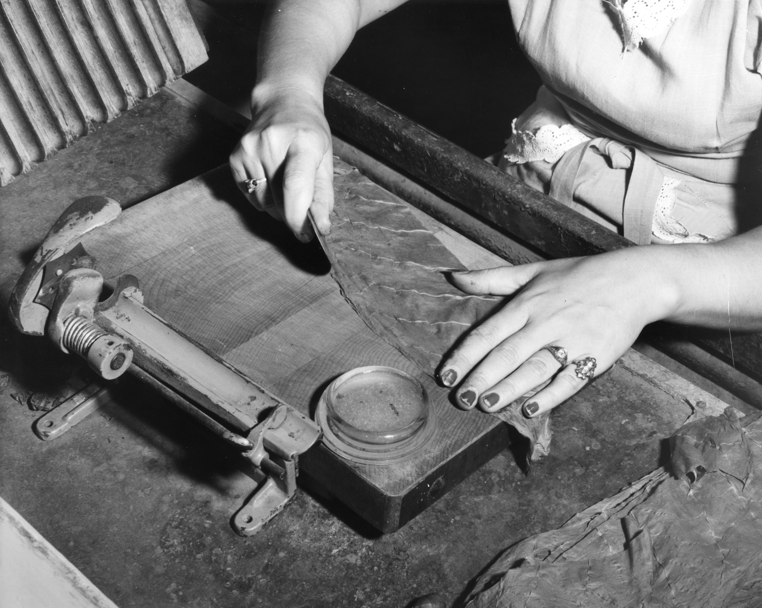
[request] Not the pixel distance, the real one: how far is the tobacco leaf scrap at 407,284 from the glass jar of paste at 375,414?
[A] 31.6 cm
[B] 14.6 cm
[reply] [B] 14.6 cm
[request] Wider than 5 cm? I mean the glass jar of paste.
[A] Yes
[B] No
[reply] [A] Yes
